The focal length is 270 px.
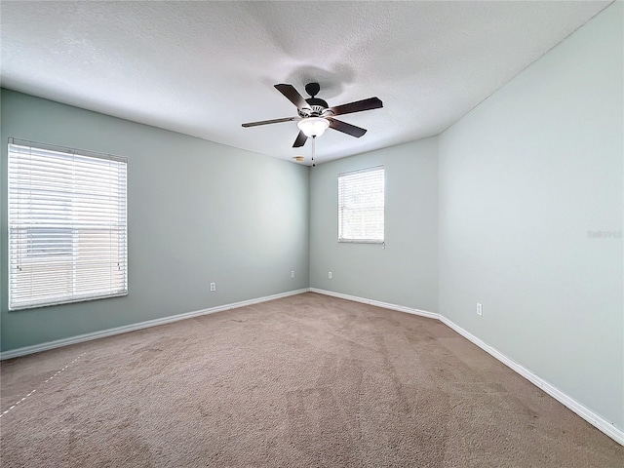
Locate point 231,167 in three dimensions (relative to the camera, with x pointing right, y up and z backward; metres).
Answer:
(-1.29, 1.07, -4.27)

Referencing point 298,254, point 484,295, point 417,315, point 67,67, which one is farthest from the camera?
point 298,254

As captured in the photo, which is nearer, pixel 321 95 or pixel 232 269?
pixel 321 95

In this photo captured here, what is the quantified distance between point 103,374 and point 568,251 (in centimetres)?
375

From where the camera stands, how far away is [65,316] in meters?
2.85

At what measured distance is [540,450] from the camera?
4.84 feet

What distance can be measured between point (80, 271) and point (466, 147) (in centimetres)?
458

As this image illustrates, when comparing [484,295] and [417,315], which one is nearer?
[484,295]

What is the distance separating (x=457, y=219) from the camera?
329 centimetres

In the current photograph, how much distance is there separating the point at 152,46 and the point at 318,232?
3.89m

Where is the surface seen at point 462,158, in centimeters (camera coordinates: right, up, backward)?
(179, 90, -317)

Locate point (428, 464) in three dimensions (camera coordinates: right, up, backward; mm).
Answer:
(603, -1194, -1381)

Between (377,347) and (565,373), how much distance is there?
1455 mm

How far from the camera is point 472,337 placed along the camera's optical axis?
295cm

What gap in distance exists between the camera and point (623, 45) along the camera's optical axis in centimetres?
153

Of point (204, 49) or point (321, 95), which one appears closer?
point (204, 49)

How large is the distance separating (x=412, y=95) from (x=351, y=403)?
2772mm

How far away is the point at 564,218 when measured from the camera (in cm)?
189

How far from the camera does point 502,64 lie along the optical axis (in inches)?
85.0

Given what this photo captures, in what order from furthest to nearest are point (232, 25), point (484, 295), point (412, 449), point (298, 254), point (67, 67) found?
point (298, 254) > point (484, 295) > point (67, 67) > point (232, 25) > point (412, 449)

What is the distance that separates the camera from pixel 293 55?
79.7 inches

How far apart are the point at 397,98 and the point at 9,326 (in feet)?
14.5

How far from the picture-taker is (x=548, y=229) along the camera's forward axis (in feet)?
6.61
